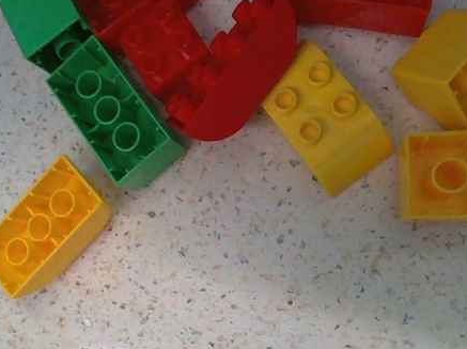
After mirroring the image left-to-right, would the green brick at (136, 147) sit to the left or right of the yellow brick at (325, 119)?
right
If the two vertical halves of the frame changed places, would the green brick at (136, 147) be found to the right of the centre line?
yes
